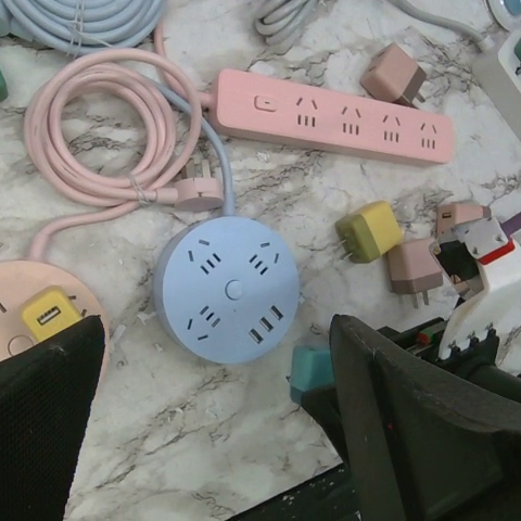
From this camera angle, which side of the round blue socket hub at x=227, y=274 should you avoid searching to find the yellow plug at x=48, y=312: right or left? right
Knock the yellow plug into the round blue socket hub: which way does the round blue socket hub go on camera, left or right? right
